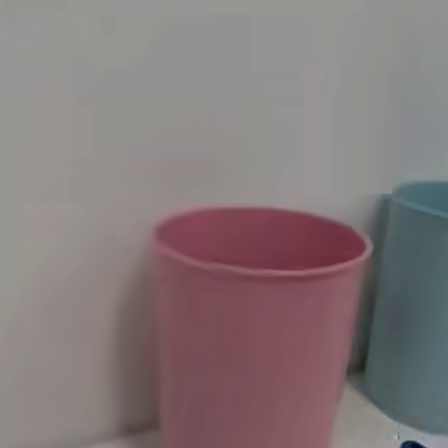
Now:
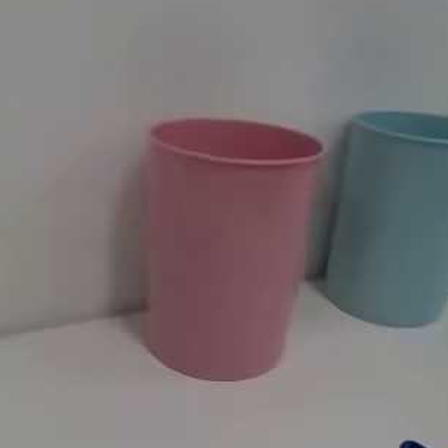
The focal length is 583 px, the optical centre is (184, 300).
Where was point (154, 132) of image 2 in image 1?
[161, 234]
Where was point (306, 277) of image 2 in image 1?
[342, 371]
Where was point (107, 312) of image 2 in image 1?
[112, 434]
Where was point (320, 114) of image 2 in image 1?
[350, 192]
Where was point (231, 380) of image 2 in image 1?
out of view
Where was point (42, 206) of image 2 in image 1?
[29, 320]
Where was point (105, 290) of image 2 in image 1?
[109, 408]
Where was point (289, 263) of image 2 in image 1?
[328, 385]
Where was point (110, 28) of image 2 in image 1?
[101, 114]
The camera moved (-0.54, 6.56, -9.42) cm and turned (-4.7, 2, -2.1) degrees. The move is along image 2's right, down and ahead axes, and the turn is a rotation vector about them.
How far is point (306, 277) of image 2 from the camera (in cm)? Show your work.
In image 1: (342, 371)
Lens distortion: small
Without the rotation = (342, 371) rotated by (4.7, -2, 2.1) degrees = (318, 328)
Parallax in y = 328 − 277 = 51 px
Pixels from centre = 328 − 300 = 28 px
Depth = (focal length × move down − pixels from centre × move ahead) ÷ parallax = (583 × 6.56 − 28 × (-9.42)) ÷ 51 = (3824.48 − (-263.76)) ÷ 51 = 4088.24 ÷ 51 = 80.2 cm
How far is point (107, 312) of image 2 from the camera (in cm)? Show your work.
In image 1: (112, 434)
Lens distortion: small
Without the rotation = (112, 434) rotated by (4.7, -2, 2.1) degrees = (89, 382)
Parallax in y = 382 − 312 = 70 px
Pixels from centre = 382 − 300 = 82 px
Depth = (focal length × move down − pixels from centre × move ahead) ÷ parallax = (583 × 6.56 − 82 × (-9.42)) ÷ 70 = (3824.48 − (-772.44)) ÷ 70 = 4596.92 ÷ 70 = 65.7 cm
